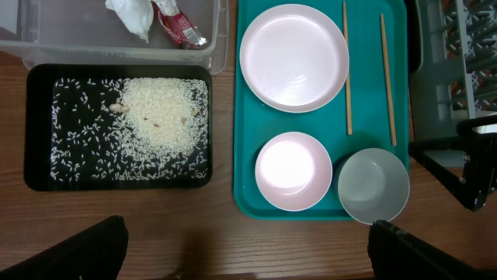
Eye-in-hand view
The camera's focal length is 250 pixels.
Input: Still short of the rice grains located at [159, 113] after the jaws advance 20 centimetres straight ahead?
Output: Yep
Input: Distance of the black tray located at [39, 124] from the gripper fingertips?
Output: Approximately 17 inches
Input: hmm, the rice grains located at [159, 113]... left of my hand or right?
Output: Left
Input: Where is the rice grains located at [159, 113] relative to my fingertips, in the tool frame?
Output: 6 inches to the left, 3 inches down, 12 inches forward
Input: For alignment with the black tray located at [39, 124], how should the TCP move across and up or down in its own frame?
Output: 13 inches to the left, 3 inches down
